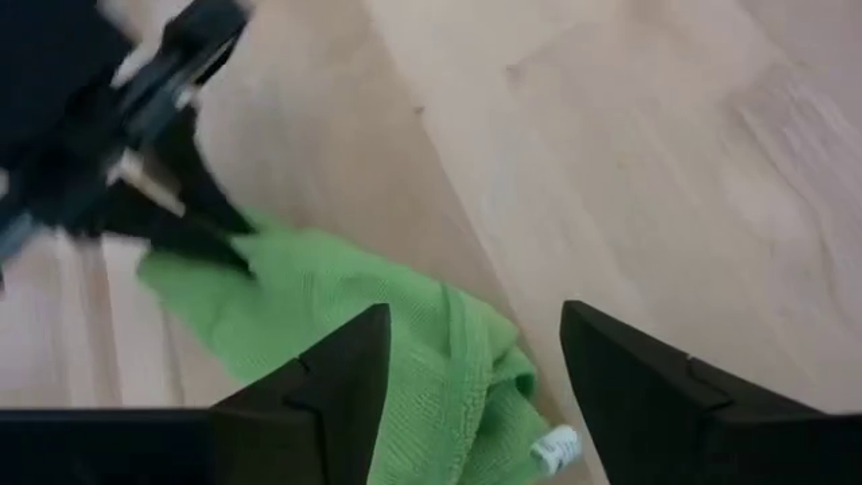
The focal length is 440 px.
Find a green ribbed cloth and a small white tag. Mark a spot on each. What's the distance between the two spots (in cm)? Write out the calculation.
Green ribbed cloth: at (462, 425), depth ≈ 16.4 cm
Small white tag: at (555, 449), depth ≈ 16.3 cm
Gap across the image ≈ 3.6 cm
Depth gap = 16.4 - 16.3 = 0.1 cm
Total distance = √(gap across the image² + depth gap²) = √(3.6² + 0.1²) = 3.6 cm
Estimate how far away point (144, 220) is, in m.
0.19
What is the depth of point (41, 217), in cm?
16.9
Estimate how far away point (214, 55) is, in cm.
20.2
